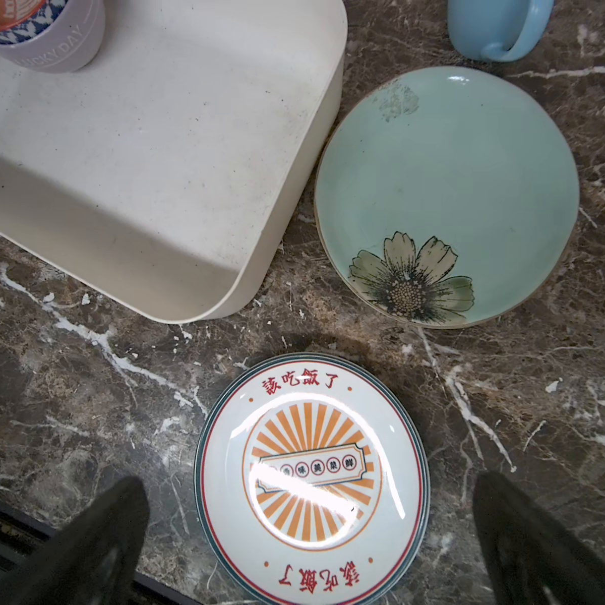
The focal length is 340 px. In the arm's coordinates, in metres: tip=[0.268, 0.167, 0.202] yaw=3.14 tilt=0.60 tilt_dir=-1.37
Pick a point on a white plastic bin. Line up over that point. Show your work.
White plastic bin: pixel (100, 157)
Spot straight below the gripper: (339, 396)
Offset right in the image ≈ -0.229 m
Offset up in the image ≈ 0.209 m
Image right, in the arm's axes = (cos(yaw), sin(yaw)) = (cos(3.14), sin(3.14)) = (-1.000, 0.002)
Image up, in the arm's axes = (-sin(yaw), cos(yaw)) = (-0.002, -1.000)
Move = offset right * image right + offset up * image up = -0.229 * (-1.000, 0.002) + 0.209 * (-0.002, -1.000) = (0.229, -0.209) m
Goal = tip + move = (0.268, 0.167) + (0.229, -0.209) = (0.497, -0.042) m
Length of the move = sqrt(0.229^2 + (-0.209)^2) = 0.310 m
Lined up before the move (within 0.02 m)? 0.310 >= 0.02, so no
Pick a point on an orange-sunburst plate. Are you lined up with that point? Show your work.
Orange-sunburst plate: pixel (312, 477)
Spot straight below the gripper: (339, 396)
Offset right in the image ≈ -0.023 m
Offset up in the image ≈ -0.059 m
Image right, in the arm's axes = (cos(yaw), sin(yaw)) = (cos(3.14), sin(3.14)) = (-1.000, 0.002)
Image up, in the arm's axes = (-sin(yaw), cos(yaw)) = (-0.002, -1.000)
Move = offset right * image right + offset up * image up = -0.023 * (-1.000, 0.002) + (-0.059) * (-0.002, -1.000) = (0.023, 0.059) m
Goal = tip + move = (0.268, 0.167) + (0.023, 0.059) = (0.291, 0.226) m
Length of the move = sqrt(0.023^2 + 0.059^2) = 0.063 m
Lined up (within 0.02 m)? 0.063 >= 0.02, so no
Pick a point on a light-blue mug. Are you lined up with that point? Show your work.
Light-blue mug: pixel (493, 25)
Spot straight below the gripper: (339, 396)
Offset right in the image ≈ 0.119 m
Offset up in the image ≈ 0.256 m
Image right, in the arm's axes = (cos(yaw), sin(yaw)) = (cos(3.14), sin(3.14)) = (-1.000, 0.002)
Image up, in the arm's axes = (-sin(yaw), cos(yaw)) = (-0.002, -1.000)
Move = offset right * image right + offset up * image up = 0.119 * (-1.000, 0.002) + 0.256 * (-0.002, -1.000) = (-0.120, -0.256) m
Goal = tip + move = (0.268, 0.167) + (-0.120, -0.256) = (0.148, -0.089) m
Length of the move = sqrt((-0.120)^2 + (-0.256)^2) = 0.283 m
Lined up (within 0.02 m)? 0.283 >= 0.02, so no
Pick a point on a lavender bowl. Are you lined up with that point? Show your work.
Lavender bowl: pixel (58, 47)
Spot straight below the gripper: (339, 396)
Offset right in the image ≈ -0.235 m
Offset up in the image ≈ 0.278 m
Image right, in the arm's axes = (cos(yaw), sin(yaw)) = (cos(3.14), sin(3.14)) = (-1.000, 0.002)
Image up, in the arm's axes = (-sin(yaw), cos(yaw)) = (-0.002, -1.000)
Move = offset right * image right + offset up * image up = -0.235 * (-1.000, 0.002) + 0.278 * (-0.002, -1.000) = (0.234, -0.278) m
Goal = tip + move = (0.268, 0.167) + (0.234, -0.278) = (0.502, -0.111) m
Length of the move = sqrt(0.234^2 + (-0.278)^2) = 0.363 m
Lined up (within 0.02 m)? 0.363 >= 0.02, so no
